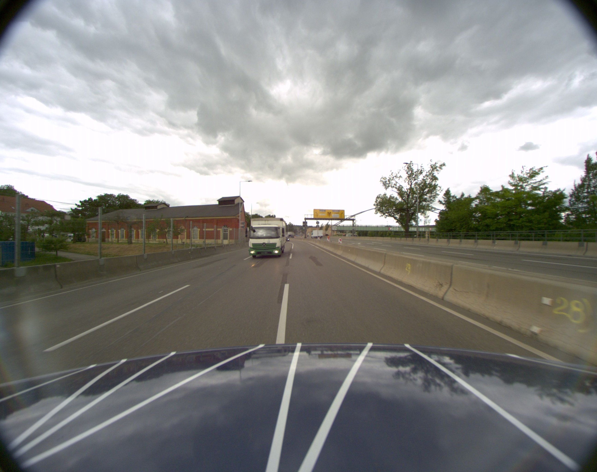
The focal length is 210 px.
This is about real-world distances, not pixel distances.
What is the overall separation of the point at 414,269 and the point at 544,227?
21183 millimetres

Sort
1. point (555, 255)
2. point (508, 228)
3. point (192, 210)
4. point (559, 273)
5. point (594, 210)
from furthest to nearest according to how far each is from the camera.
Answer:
point (192, 210) > point (508, 228) > point (594, 210) > point (555, 255) > point (559, 273)

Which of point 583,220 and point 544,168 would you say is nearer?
point 583,220

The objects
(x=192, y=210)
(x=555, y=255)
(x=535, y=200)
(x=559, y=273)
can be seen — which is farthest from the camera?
(x=192, y=210)

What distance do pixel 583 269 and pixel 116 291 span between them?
17.9 meters

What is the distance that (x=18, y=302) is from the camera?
5799 millimetres

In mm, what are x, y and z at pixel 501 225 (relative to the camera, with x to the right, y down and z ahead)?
(20575, -1267, 21427)

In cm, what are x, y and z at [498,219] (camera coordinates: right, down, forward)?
(2199, -203, 2315)

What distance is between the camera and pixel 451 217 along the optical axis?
81.2ft

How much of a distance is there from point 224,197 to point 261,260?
114 feet

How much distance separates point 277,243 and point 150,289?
8.89m

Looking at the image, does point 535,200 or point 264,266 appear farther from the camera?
point 535,200

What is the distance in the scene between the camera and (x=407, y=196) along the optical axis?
1702 inches

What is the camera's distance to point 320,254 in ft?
59.0

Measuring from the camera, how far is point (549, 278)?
7298mm

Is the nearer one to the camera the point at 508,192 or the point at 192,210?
the point at 508,192

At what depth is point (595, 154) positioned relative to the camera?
17346 mm

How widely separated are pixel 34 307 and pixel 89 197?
7993 cm

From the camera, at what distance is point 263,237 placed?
15.2 meters

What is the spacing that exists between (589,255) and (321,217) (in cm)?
4788

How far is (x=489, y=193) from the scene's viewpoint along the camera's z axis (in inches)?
924

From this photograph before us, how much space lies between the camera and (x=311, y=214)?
190ft

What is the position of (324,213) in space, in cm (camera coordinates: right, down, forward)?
(692, -679, 5802)
